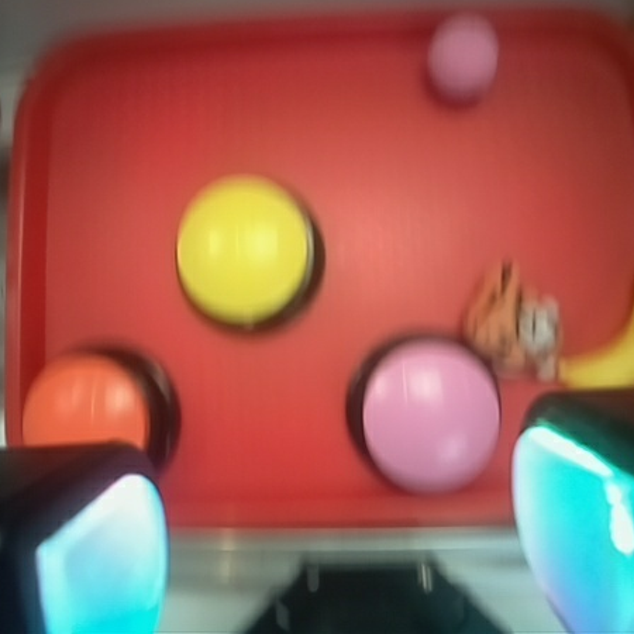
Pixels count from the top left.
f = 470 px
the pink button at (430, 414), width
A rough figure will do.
Approx. 7 cm.

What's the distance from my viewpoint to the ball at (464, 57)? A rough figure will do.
Approx. 27 cm.

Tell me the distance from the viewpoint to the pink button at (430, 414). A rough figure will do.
Approx. 24 cm.

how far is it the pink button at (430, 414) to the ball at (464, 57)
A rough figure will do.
Approx. 21 cm.

